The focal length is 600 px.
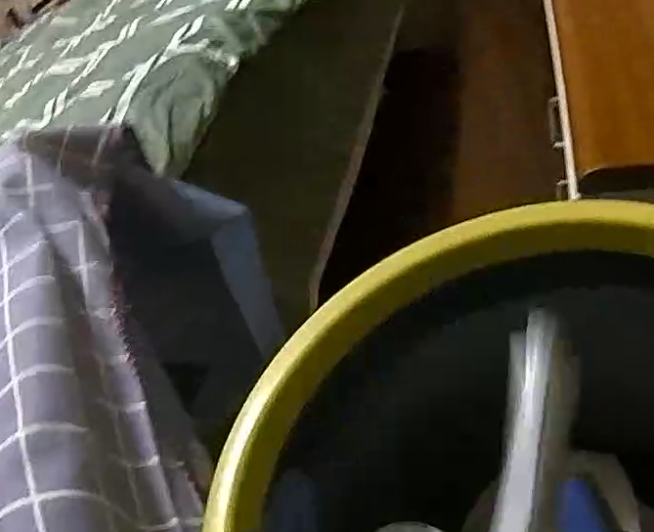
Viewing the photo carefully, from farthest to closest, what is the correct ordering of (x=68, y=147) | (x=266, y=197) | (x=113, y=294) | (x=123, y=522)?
(x=266, y=197), (x=68, y=147), (x=113, y=294), (x=123, y=522)

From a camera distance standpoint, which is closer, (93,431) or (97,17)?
(93,431)

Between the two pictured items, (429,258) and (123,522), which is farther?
(429,258)

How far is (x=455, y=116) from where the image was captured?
5.278 feet

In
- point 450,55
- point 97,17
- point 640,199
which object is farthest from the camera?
point 450,55

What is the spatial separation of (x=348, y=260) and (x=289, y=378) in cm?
115.2

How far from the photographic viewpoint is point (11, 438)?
18.1cm

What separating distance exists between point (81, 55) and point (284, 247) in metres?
0.763

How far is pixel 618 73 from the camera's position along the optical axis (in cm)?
47.9

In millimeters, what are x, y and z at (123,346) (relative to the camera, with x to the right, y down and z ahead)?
(-92, 33, 256)

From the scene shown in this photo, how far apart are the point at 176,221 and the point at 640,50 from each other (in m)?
0.443

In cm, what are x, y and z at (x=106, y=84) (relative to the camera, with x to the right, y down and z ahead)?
(-37.8, -30.7, 93.5)

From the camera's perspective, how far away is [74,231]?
28.6cm

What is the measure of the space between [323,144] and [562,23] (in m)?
0.550

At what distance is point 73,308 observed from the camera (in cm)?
24.8

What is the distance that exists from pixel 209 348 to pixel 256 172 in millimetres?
435

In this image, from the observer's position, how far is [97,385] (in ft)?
0.740

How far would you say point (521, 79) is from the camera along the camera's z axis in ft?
5.345

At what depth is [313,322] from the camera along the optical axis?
0.733ft

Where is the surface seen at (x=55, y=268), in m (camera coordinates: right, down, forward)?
(-0.125, -0.002, 0.257)

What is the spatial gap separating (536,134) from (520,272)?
4.374ft

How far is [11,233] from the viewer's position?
277 mm

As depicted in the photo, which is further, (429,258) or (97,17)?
(97,17)
